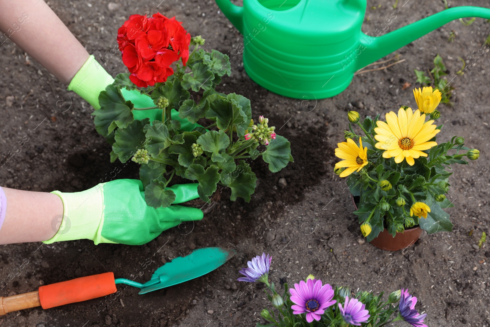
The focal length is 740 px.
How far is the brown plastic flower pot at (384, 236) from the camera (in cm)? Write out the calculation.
Endpoints: (351, 196), (422, 231)
Actual size ≈ 11.2 cm
Apparent size = sqrt((422 - 351)^2 + (231 - 196)^2) = 79 px
Depth = focal length * actual size / apparent size = 740 * 11.2 / 79 = 104.9 cm
